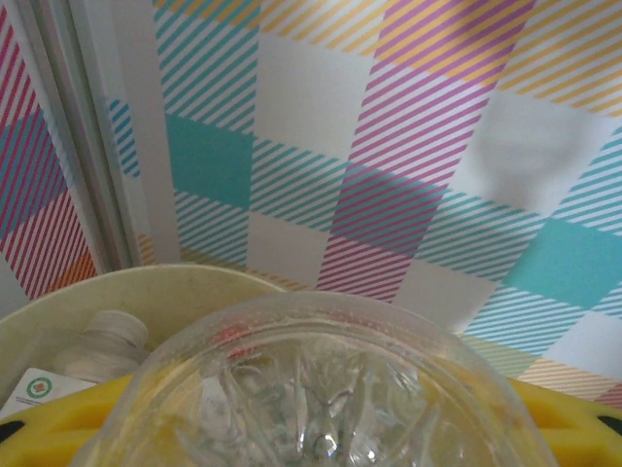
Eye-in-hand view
estimated depth of pixel <573, 352>: 40 cm.
estimated depth of the white cap @ <114, 330>: 25 cm.
the small round green logo @ <36, 385> depth from viewpoint: 21 cm.
pixel <120, 76> camera distance: 34 cm.
depth reading for pixel <52, 269>: 40 cm.
pixel <293, 79> camera depth: 30 cm.
